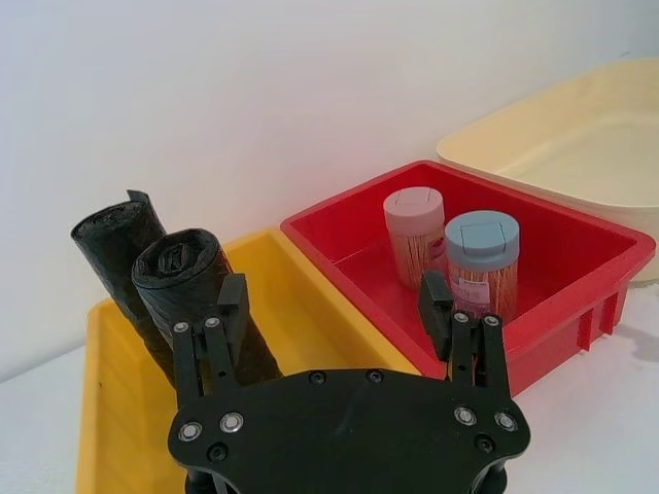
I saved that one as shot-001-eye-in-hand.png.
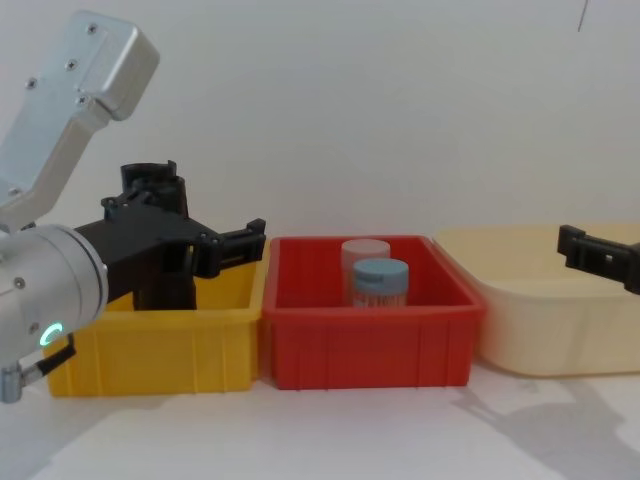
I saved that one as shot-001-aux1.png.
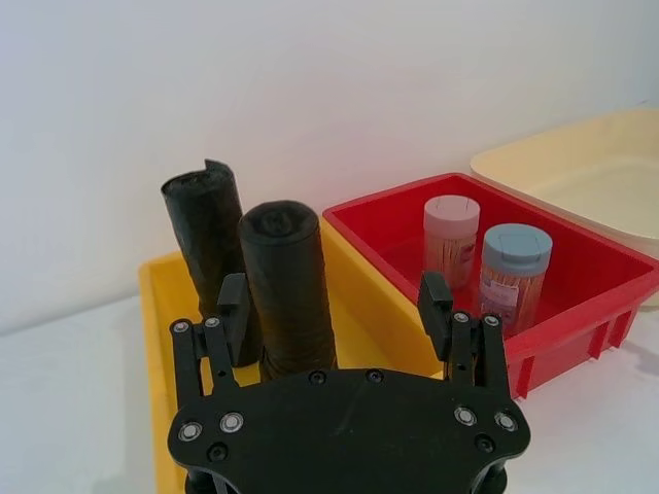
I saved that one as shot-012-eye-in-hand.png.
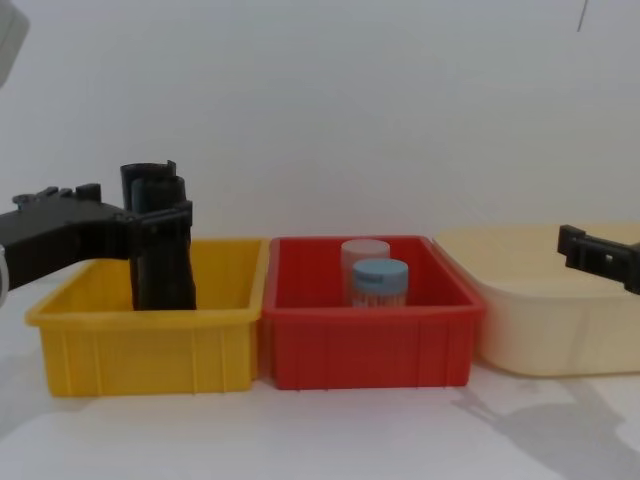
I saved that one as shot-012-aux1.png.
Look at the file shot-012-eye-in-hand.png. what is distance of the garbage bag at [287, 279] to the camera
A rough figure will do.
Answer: The depth is 9 inches.
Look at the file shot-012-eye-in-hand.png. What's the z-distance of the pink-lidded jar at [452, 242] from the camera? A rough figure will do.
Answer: It's about 15 inches away.
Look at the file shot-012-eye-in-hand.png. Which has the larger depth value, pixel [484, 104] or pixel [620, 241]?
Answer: Pixel [484, 104] is more distant.
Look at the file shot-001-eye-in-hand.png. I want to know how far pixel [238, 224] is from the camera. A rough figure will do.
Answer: Approximately 17 inches.
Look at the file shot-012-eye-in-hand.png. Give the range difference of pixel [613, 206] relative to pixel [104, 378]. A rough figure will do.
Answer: Pixel [613, 206] is 7 inches farther back.
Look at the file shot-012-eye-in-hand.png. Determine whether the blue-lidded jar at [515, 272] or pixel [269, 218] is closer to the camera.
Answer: It's pixel [269, 218].
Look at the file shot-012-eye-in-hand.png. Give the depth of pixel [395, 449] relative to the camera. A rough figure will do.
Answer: Depth: 4 inches.
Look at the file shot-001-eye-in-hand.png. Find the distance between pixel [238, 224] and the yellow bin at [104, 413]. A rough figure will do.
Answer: My estimate is 9 inches.
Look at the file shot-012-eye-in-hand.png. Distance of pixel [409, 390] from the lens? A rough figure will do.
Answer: It's 4 inches away.
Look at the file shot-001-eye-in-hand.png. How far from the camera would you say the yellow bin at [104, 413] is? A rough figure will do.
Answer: It's roughly 10 inches from the lens.
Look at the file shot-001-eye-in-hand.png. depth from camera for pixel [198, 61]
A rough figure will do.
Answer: Somewhere near 14 inches.
